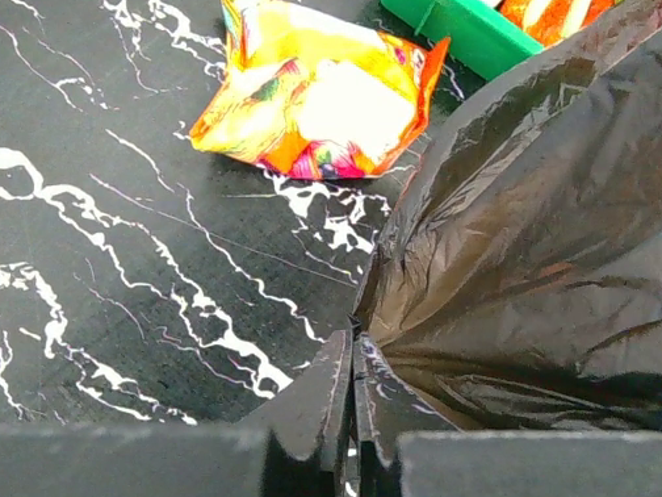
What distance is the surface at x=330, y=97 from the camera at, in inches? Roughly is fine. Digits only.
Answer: 12
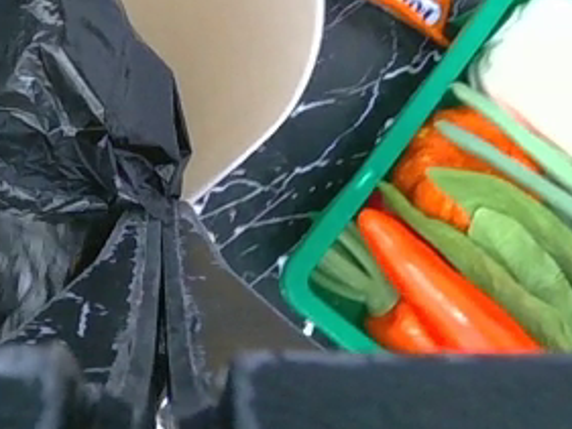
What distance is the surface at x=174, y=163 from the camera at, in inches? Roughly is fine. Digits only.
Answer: 5
